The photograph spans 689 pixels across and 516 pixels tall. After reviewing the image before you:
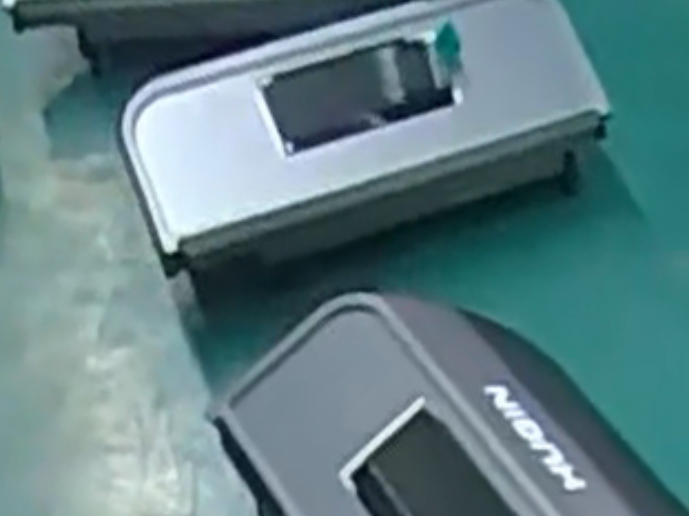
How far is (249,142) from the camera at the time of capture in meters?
0.265

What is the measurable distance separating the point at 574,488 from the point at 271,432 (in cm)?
4.4

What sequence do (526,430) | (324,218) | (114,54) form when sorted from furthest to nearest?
(114,54), (324,218), (526,430)

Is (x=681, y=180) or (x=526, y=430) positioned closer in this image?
(x=526, y=430)

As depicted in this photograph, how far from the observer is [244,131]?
0.267 m

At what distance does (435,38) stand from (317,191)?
1.23 inches

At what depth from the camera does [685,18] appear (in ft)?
0.992

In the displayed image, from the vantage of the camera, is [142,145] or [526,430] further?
[142,145]

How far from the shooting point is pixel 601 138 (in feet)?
0.894

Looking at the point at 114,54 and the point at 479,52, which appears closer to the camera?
the point at 479,52

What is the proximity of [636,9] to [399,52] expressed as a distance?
6.3 centimetres

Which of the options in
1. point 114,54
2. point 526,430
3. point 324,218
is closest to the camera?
point 526,430

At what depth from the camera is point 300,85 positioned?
273 millimetres

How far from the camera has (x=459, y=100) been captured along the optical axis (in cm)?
26.8

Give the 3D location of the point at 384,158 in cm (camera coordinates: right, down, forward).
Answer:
(0.6, -1.6, 26.5)

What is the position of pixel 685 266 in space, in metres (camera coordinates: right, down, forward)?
(0.053, 0.001, 0.260)

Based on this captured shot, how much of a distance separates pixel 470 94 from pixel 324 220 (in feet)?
0.101

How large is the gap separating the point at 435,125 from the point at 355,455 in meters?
0.070

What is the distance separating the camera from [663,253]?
0.865 feet

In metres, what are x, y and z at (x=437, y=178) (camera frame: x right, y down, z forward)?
(0.015, -0.013, 0.267)

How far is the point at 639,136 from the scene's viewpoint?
11.06 inches

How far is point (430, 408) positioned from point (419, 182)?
2.40 inches

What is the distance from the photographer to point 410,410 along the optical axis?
0.215 metres
